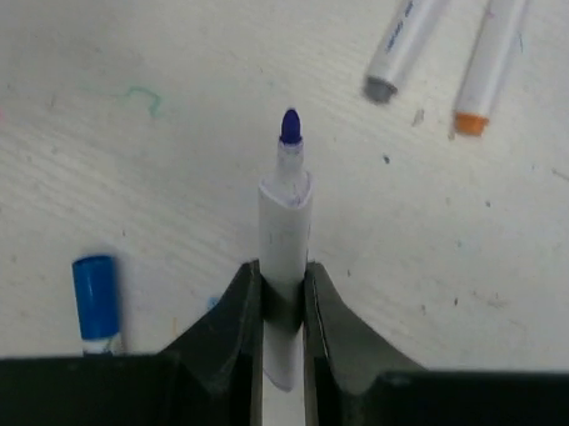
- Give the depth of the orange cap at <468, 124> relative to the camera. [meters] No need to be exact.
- ~0.19 meters.
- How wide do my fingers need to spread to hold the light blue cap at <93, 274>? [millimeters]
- ~15 millimeters.
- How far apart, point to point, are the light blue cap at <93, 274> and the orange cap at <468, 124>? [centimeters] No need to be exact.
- ~16 centimeters.
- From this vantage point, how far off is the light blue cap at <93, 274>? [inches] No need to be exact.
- ~7 inches.
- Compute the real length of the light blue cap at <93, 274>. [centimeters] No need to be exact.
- ~3 centimeters.
